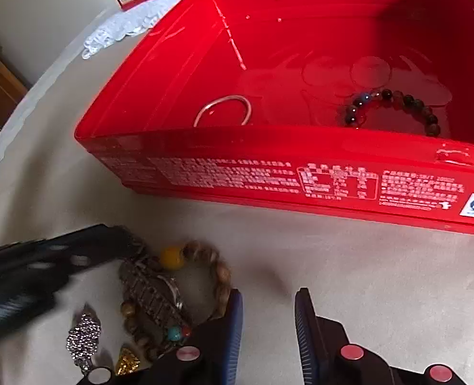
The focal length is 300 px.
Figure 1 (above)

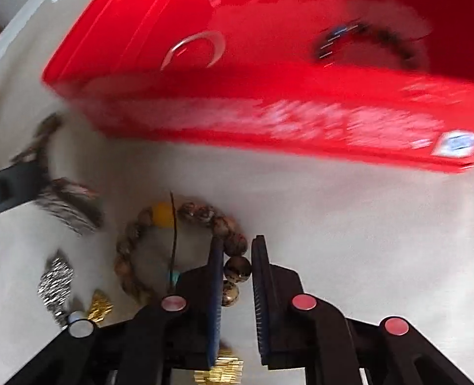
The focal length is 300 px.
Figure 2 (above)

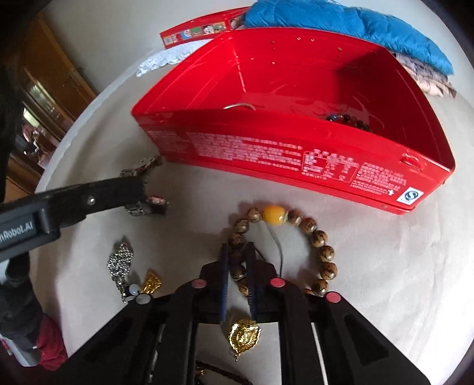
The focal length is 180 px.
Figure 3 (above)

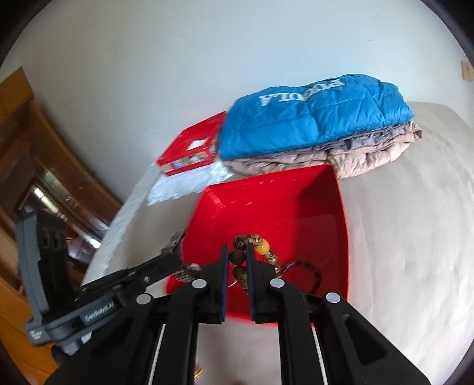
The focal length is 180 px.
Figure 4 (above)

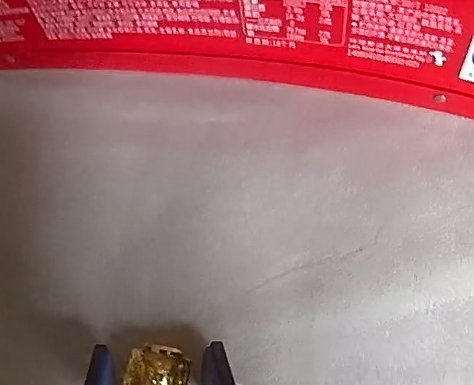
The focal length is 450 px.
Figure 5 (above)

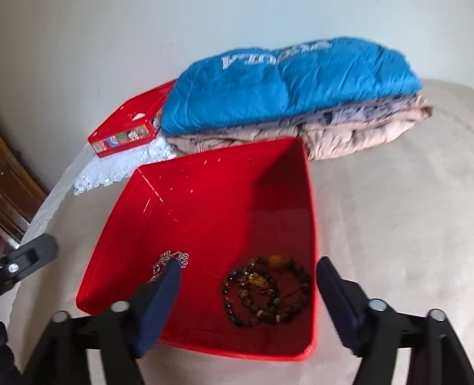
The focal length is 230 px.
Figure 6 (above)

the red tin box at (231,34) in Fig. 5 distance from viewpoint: 15.2 cm
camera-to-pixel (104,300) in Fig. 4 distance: 7.9 cm
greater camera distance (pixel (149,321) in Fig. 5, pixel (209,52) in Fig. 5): pixel (209,52) in Fig. 5
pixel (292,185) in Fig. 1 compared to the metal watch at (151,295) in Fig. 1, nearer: pixel (292,185) in Fig. 1
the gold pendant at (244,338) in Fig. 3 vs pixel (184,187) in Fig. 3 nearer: the gold pendant at (244,338) in Fig. 3
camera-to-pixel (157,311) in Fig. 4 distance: 6.3 cm
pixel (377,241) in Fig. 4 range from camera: 20.6 cm
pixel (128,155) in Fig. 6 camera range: 46.6 cm
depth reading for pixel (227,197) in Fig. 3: 14.5 cm
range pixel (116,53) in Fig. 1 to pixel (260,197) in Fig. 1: 39.2 cm
